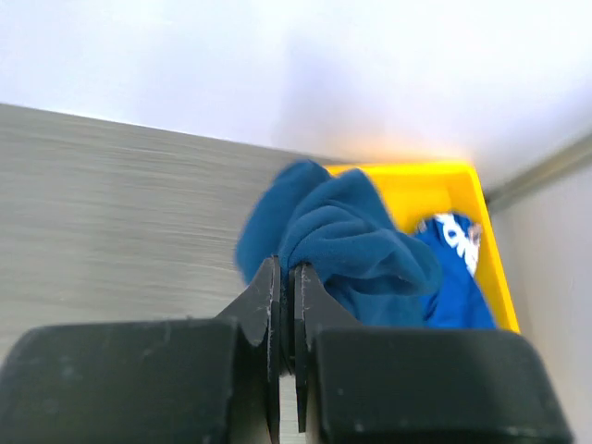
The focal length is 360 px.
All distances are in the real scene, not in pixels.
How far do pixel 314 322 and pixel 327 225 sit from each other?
0.296 ft

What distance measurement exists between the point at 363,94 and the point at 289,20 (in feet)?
0.430

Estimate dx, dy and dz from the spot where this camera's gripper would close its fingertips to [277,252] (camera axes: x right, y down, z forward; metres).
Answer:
(-0.006, -0.005, 0.007)

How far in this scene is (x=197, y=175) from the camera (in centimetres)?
54.0

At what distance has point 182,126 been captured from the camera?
21.33 inches

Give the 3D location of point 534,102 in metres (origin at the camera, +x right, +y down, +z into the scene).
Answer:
(0.273, -0.138, 0.414)

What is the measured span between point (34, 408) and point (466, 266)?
1.708 feet

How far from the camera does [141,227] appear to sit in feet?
1.657

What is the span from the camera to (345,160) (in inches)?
23.02

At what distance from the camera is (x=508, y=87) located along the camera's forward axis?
39.7 cm

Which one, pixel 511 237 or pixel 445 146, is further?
pixel 511 237

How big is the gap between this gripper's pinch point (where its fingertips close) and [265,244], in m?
0.018

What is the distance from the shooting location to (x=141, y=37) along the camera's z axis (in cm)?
38.8

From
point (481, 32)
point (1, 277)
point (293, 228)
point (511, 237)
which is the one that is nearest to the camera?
point (293, 228)

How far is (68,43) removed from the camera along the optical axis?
0.406 meters

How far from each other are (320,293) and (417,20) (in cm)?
32.6

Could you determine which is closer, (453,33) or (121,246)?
(453,33)

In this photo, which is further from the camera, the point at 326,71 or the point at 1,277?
the point at 1,277

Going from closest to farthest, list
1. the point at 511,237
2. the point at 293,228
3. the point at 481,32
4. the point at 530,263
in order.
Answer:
the point at 293,228 < the point at 481,32 < the point at 530,263 < the point at 511,237

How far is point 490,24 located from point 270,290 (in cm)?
35.2

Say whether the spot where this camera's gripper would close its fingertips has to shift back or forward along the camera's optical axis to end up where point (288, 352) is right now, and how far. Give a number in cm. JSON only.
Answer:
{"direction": "back", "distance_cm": 5.3}

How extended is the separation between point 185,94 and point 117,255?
0.768 ft

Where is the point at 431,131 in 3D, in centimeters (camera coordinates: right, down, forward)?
(18.2, -12.2, 49.0)

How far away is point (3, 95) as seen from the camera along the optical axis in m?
0.517

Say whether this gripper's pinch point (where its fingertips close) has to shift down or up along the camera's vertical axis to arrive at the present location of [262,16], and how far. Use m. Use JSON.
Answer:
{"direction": "up", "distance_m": 0.216}

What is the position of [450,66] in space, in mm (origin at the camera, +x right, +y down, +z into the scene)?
(161, -164, 378)

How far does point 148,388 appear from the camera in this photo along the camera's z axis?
31 mm
